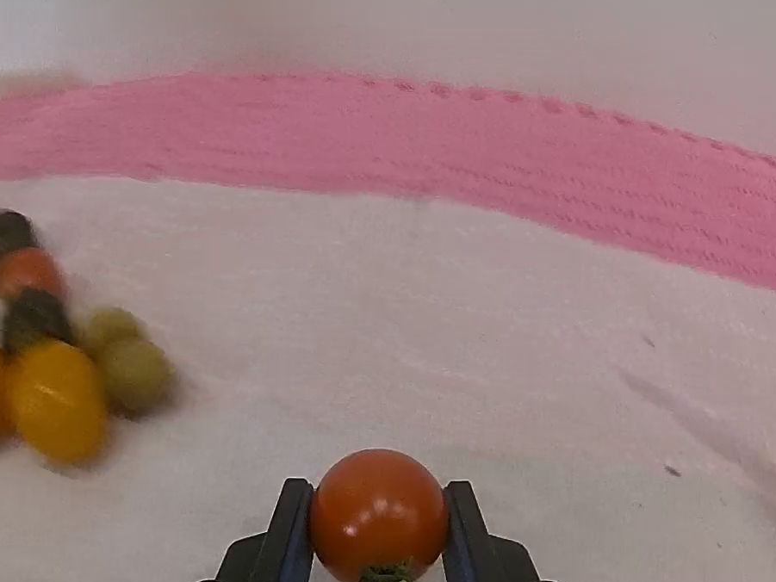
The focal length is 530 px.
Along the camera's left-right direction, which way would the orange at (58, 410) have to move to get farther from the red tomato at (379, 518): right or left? left
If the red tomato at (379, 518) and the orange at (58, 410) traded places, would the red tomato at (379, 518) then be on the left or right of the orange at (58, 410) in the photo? left
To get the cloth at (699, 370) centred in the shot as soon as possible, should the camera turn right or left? right
